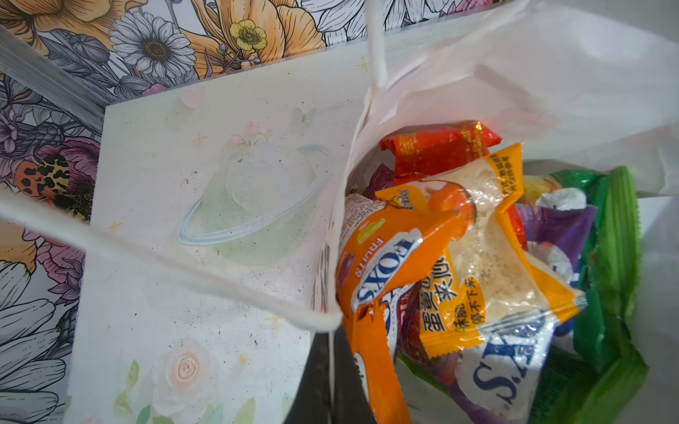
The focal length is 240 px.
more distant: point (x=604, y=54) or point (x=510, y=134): point (x=510, y=134)
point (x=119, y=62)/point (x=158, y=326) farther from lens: point (x=119, y=62)
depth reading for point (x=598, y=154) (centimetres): 14.9
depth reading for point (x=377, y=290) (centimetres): 10.1
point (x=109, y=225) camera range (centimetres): 40.7
